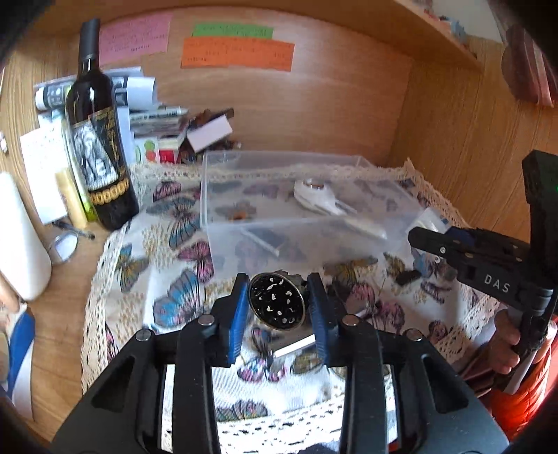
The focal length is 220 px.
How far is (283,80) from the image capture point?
1.139 feet

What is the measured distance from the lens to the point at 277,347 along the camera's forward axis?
0.14 m

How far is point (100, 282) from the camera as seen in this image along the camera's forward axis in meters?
0.17

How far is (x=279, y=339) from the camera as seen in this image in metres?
0.16

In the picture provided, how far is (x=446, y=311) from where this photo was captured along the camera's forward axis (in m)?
0.19

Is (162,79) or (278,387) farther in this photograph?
(162,79)

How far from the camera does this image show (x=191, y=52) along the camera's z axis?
0.863 ft

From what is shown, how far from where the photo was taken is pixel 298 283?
117mm

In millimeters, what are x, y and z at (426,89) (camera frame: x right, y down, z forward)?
(348, -321, 340)

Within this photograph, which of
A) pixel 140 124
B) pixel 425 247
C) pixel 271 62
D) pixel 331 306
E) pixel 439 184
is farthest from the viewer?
pixel 439 184

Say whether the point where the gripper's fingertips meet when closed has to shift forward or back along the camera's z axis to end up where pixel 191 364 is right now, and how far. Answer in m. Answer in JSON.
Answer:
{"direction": "back", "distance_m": 0.081}

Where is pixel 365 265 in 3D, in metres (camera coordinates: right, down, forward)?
(0.103, 0.048, 0.241)

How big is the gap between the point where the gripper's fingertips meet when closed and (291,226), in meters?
0.06

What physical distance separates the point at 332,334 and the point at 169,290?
0.556 ft

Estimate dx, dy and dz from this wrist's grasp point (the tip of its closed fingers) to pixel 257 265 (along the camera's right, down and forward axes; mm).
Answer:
(-21, 4, 73)

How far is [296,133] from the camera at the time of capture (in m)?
0.43

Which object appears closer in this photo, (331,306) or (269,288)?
(331,306)

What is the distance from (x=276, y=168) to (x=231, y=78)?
196mm

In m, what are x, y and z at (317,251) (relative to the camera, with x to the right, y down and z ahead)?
(0.039, 0.027, 0.214)

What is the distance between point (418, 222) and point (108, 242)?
0.36 meters

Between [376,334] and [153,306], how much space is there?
0.18m

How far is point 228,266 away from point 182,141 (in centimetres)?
22.9

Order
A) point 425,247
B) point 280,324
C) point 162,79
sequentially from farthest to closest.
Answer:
1. point 162,79
2. point 425,247
3. point 280,324

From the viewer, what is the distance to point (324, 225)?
0.615ft

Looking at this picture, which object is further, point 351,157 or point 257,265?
point 351,157

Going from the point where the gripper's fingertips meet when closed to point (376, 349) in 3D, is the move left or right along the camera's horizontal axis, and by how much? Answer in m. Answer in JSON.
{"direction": "right", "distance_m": 0.031}

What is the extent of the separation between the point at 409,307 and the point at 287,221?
0.17 metres
